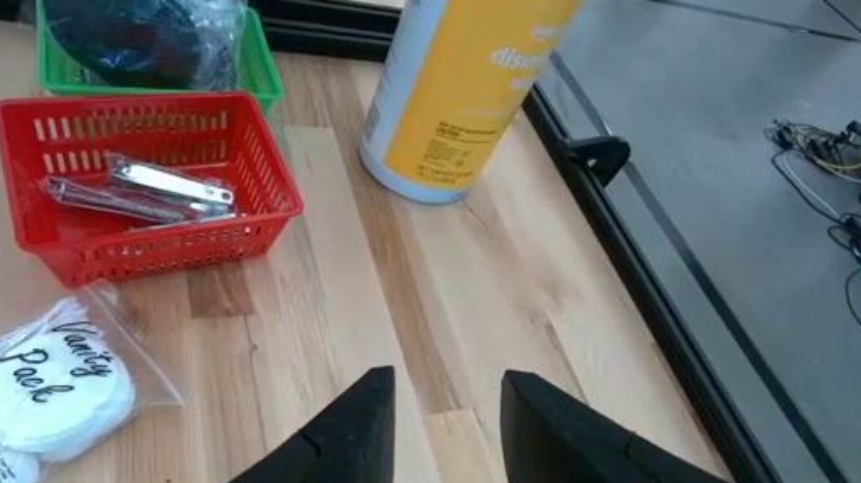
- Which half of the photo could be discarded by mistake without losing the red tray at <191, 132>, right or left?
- right
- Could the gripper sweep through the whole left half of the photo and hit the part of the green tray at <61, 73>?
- yes
